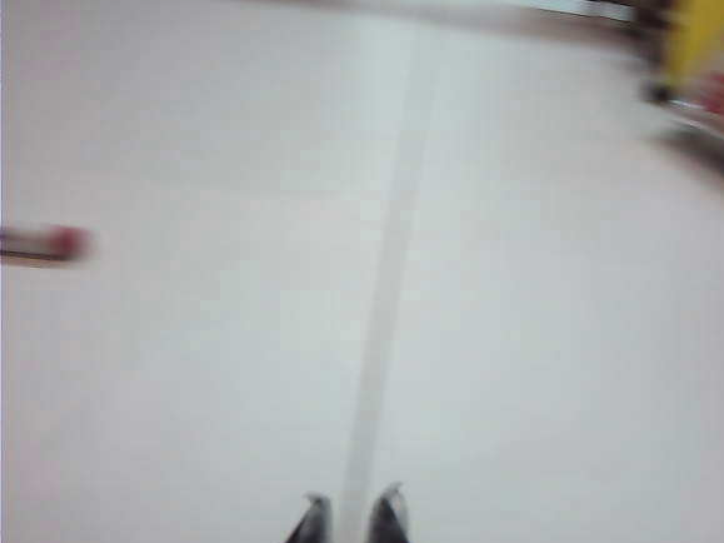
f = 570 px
Input: Could you estimate how far the marker near column 44, row 243 is from the camera, in m?
Output: 0.276 m.
Input: sideways offset the marker near column 44, row 243 vs gripper
Measure in m.
Output: Left 0.170 m.
